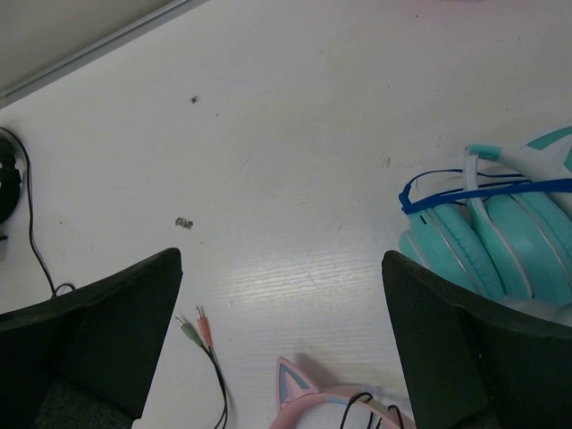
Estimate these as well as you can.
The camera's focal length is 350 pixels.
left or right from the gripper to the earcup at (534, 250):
Right
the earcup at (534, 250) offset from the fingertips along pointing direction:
4.8 centimetres
